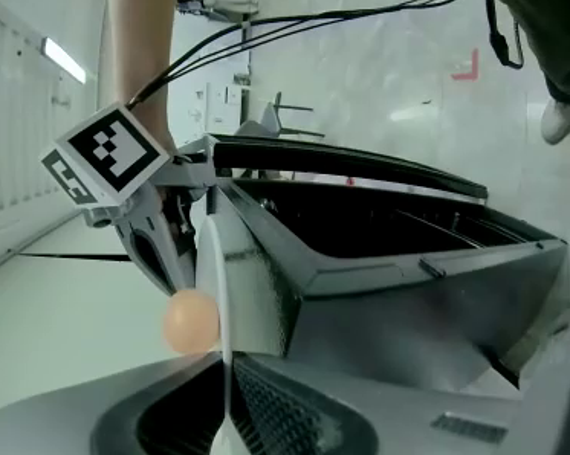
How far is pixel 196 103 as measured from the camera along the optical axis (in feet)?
12.337

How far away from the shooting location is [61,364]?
51.8cm

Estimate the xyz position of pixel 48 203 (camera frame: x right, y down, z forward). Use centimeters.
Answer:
(-278.1, -34.1, 183.8)

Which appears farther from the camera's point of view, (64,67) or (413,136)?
(64,67)

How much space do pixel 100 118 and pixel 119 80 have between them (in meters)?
0.083

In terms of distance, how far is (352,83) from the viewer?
1.628 m

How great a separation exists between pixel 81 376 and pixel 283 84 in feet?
10.775

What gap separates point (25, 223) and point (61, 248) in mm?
542

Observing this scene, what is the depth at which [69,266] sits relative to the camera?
116.9 cm

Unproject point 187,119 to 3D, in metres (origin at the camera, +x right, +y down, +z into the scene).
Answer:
(-1.715, -2.038, 3.784)

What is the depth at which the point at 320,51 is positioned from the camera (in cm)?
194.0

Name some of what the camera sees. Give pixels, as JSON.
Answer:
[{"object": "egg", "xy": [190, 321]}, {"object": "plate", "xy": [213, 284]}, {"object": "fridge", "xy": [395, 238]}]

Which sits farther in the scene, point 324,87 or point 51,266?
point 324,87

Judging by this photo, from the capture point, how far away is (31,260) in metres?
1.087

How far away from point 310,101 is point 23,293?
2776mm

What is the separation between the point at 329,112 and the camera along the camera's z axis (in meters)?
1.917

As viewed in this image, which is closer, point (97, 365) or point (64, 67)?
point (97, 365)

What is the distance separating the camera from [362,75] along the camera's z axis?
1.517 metres
